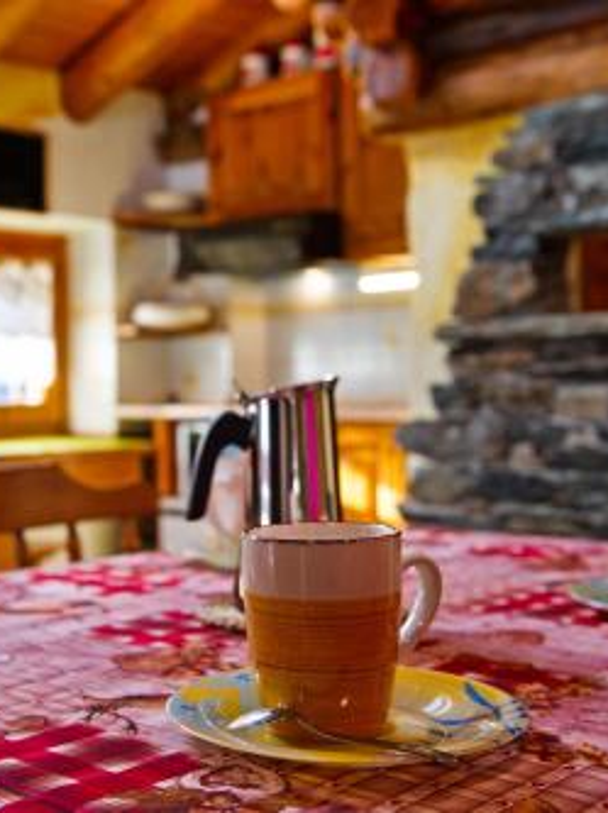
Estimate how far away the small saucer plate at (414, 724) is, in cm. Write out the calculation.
Edges: (174, 724), (527, 712)
Real span ≈ 20.2 cm
Apparent span = √((527 - 174)² + (724 - 712)²) = 353 px
Focal length ≈ 1180 px
Depth = focal length × real span / apparent span = 1180 × 20.2 / 353 = 67.5 cm
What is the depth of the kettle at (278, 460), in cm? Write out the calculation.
Edges: (195, 460), (338, 460)
Real span ≈ 11.5 cm
Apparent span = 338 - 195 = 143 px
Depth = focal length × real span / apparent span = 1180 × 11.5 / 143 = 94.9 cm
